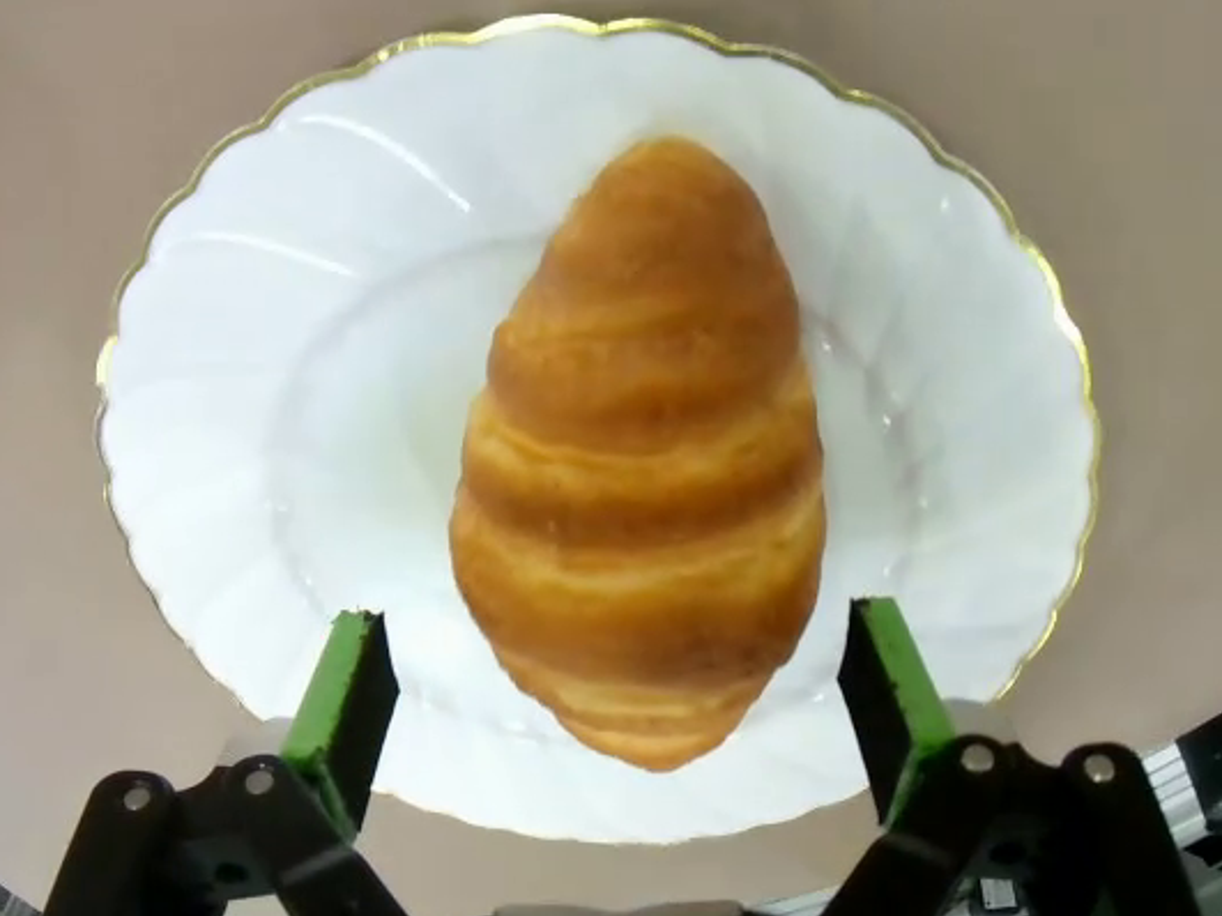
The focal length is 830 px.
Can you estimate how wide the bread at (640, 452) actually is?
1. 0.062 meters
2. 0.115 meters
1. 0.062 meters

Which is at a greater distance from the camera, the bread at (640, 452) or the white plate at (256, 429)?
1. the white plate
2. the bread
1. the white plate

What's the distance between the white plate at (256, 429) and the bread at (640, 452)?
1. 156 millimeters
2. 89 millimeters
2. 89 millimeters

